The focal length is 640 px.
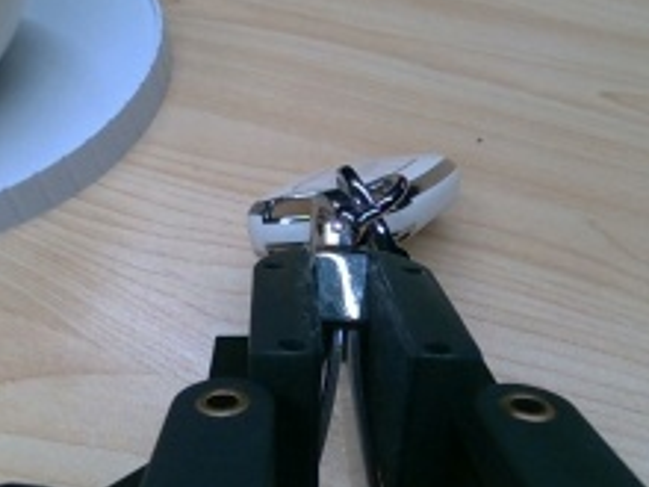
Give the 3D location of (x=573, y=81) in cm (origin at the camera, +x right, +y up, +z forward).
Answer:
(9.0, 5.8, 24.2)

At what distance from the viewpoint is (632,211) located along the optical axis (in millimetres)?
204

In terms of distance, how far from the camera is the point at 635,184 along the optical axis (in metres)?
0.21

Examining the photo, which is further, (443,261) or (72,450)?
(443,261)

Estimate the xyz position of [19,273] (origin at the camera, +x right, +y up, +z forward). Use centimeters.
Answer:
(-9.2, -0.9, 18.7)

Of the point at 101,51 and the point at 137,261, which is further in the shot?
the point at 101,51

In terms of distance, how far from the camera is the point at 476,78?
243mm

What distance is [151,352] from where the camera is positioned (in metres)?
0.17

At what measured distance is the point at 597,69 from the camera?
0.25 metres

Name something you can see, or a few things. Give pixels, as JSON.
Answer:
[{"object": "short chain", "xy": [399, 196]}]

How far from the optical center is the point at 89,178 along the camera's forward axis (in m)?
0.21

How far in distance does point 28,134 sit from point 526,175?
16.1 cm

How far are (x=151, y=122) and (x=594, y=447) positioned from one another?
0.20 metres

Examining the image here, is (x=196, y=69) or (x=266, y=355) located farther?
(x=196, y=69)

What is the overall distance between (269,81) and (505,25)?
0.321ft

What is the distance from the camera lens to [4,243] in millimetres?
194

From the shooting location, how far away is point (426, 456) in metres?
0.08

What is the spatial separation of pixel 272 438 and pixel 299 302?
2.8cm
